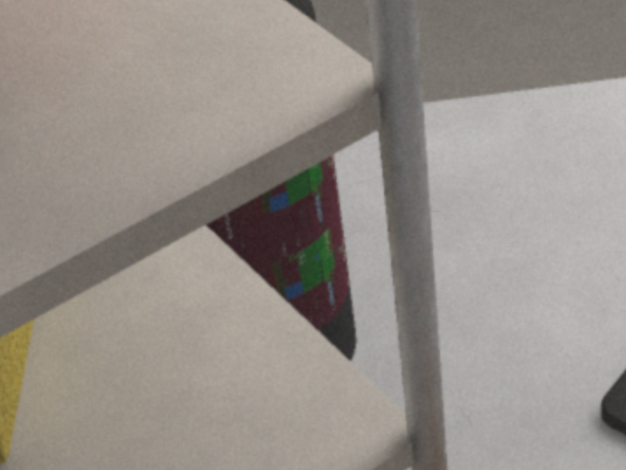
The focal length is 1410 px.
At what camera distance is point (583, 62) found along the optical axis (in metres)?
2.209

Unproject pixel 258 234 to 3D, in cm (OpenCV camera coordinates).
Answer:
(-2.2, 0.0, 58.0)

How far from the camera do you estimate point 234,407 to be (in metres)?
0.459

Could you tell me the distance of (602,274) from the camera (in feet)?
2.269

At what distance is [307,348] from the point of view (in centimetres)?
47.4

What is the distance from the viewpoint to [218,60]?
1.188ft

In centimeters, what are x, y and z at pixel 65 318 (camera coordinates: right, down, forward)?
(-8.6, 2.9, 49.7)

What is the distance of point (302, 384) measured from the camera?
463 millimetres

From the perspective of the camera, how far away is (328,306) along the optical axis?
2.061ft

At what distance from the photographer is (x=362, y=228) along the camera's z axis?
28.91 inches

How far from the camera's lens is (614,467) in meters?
0.607
